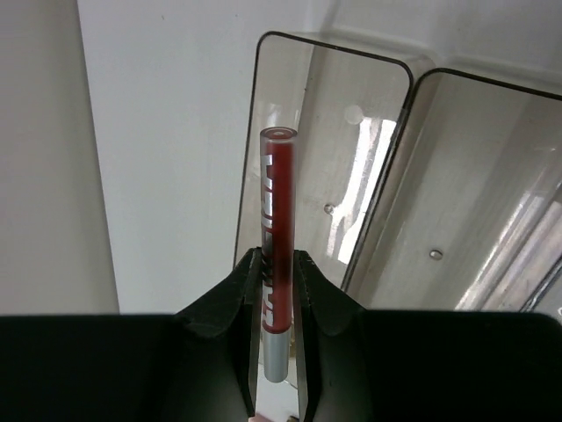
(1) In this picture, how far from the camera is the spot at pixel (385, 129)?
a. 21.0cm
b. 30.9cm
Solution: a
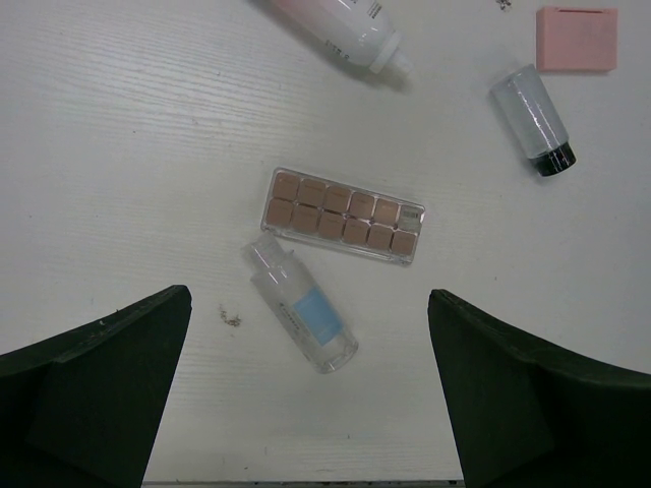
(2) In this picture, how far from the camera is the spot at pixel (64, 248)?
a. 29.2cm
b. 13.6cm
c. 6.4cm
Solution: a
